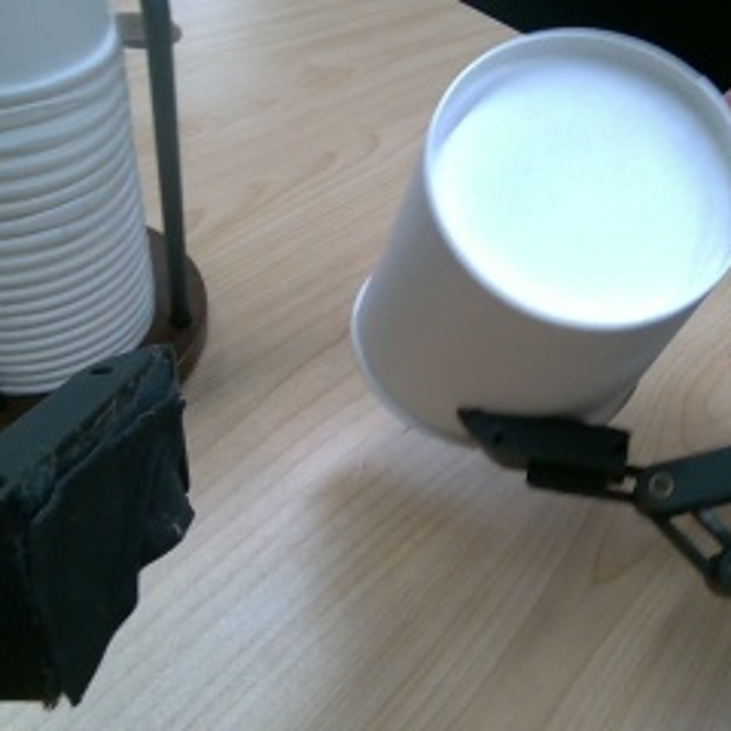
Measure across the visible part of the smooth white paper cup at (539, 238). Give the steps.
True size ≈ 5.3 cm
Edge pixels: (412, 184), (695, 304)
Size in the image = √((695 - 412)² + (304 - 184)²) = 307 px
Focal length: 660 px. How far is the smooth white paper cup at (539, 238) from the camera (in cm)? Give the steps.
Distance from the camera = focal length × true size / size in the image = 660 × 5.3 / 307 = 11.4 cm
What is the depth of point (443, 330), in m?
0.135
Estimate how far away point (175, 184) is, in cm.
19.5
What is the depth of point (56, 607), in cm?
7.0
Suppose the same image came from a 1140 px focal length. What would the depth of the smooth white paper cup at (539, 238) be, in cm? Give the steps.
Distance from the camera = focal length × true size / size in the image = 1140 × 5.3 / 307 = 19.7 cm
